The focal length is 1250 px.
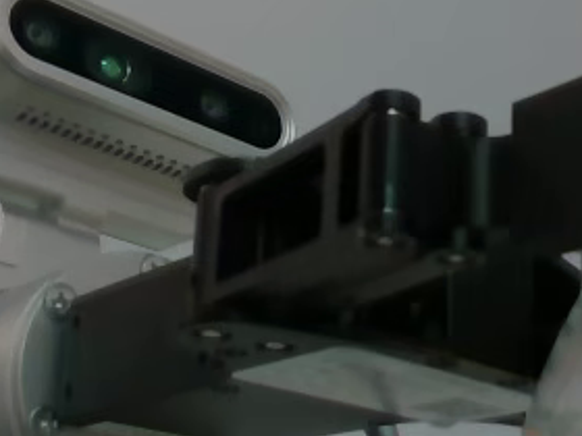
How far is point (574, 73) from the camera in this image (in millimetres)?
801

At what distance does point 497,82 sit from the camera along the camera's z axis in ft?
2.584

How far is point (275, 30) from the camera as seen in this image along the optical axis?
747 millimetres

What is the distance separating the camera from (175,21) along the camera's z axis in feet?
2.398

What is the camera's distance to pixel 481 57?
0.783 meters

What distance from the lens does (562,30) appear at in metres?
0.796
